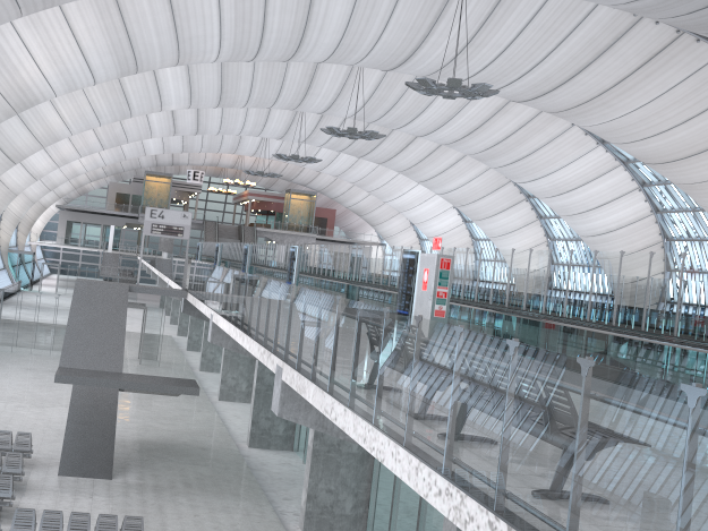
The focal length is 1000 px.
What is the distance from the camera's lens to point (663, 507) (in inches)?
176

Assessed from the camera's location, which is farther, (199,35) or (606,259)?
(199,35)

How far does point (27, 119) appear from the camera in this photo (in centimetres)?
6095

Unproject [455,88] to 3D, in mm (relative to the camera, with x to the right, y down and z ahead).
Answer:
(4198, -7332, 42003)

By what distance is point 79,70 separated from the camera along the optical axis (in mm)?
45745

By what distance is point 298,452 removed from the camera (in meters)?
33.6

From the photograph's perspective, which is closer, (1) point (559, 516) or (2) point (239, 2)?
(1) point (559, 516)

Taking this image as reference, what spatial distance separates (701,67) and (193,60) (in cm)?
2413

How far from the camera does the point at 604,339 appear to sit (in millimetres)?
15014

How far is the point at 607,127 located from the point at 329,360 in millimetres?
46218

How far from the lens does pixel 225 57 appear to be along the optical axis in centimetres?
4961

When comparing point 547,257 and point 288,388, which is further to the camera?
point 547,257

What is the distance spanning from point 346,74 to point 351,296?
35.8m

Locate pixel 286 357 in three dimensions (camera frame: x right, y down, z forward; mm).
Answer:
(-926, 1243, 13607)

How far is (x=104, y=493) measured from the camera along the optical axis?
2498cm

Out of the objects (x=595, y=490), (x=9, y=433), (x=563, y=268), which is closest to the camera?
(x=595, y=490)

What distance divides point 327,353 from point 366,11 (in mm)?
36722

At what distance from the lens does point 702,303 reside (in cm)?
1541

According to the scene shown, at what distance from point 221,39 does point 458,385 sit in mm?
41822

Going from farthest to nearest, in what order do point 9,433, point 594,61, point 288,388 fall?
point 594,61
point 9,433
point 288,388

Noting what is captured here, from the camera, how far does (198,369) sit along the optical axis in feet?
177

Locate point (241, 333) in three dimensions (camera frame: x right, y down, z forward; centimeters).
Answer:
(-205, 124, 1830)

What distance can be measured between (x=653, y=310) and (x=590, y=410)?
39.7ft
